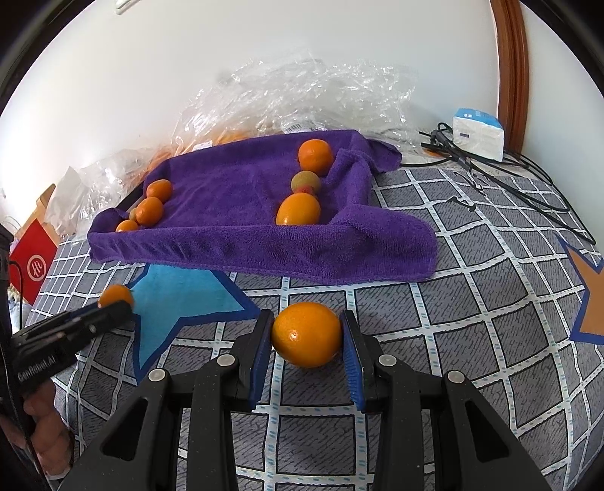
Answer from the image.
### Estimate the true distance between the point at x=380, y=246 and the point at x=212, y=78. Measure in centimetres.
About 46.9 cm, straight-line.

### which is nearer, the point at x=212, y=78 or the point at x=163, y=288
The point at x=163, y=288 is the nearer one.

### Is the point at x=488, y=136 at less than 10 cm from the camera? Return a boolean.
False

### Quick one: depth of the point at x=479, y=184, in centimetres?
20.7 cm from the camera.

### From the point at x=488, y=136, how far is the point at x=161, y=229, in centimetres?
About 42.6 cm apart.

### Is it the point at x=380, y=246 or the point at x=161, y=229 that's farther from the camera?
The point at x=161, y=229, it's more distant.

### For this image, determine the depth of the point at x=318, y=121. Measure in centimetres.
I'd estimate 30.1 cm.

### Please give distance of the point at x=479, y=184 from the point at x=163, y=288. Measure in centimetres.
Just about 34.7 cm.

